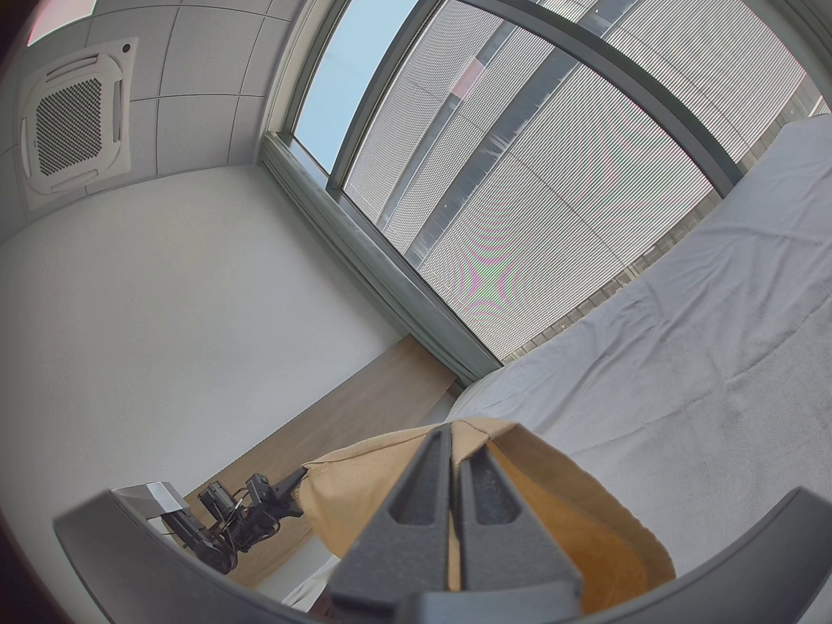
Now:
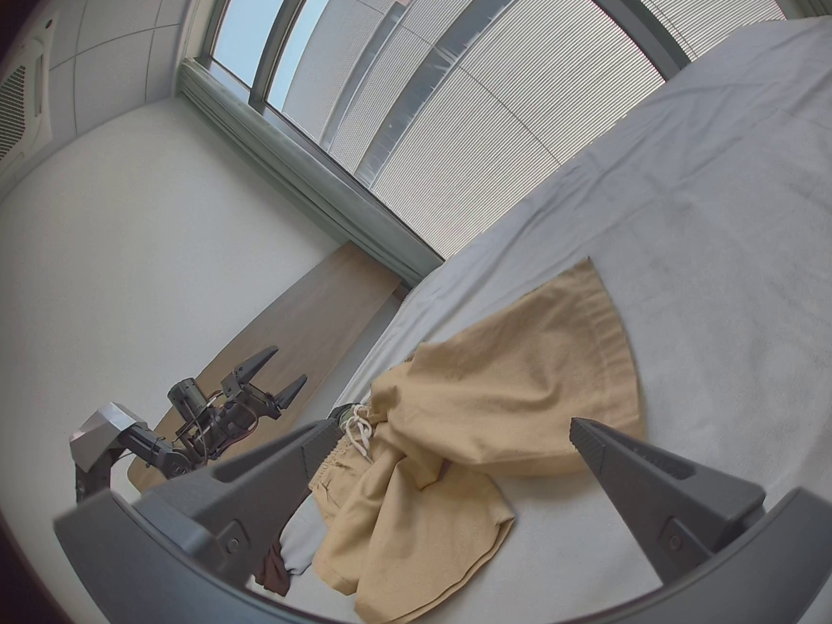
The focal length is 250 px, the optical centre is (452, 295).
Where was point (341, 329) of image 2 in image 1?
[396, 423]
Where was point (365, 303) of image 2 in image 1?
[420, 399]
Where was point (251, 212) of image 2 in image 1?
[320, 295]
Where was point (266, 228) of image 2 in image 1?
[333, 312]
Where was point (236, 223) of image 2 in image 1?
[306, 304]
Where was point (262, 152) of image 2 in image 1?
[335, 239]
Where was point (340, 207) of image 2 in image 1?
[406, 304]
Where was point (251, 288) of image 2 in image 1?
[314, 371]
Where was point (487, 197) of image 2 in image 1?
[546, 307]
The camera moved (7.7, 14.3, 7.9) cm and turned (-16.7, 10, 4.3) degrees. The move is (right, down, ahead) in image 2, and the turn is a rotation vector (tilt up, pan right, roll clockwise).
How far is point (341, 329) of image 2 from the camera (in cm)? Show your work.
Same point in image 1: (396, 423)
Lens distortion: too large to triangulate
Depth ≈ 109.0 cm
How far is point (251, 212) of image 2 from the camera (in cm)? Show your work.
Same point in image 1: (320, 295)
Lens distortion: too large to triangulate
Depth ≈ 111.3 cm
